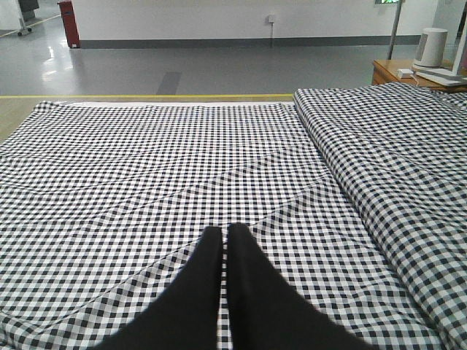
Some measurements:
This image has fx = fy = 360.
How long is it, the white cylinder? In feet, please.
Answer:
about 0.6 ft
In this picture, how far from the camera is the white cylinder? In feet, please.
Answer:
about 5.9 ft
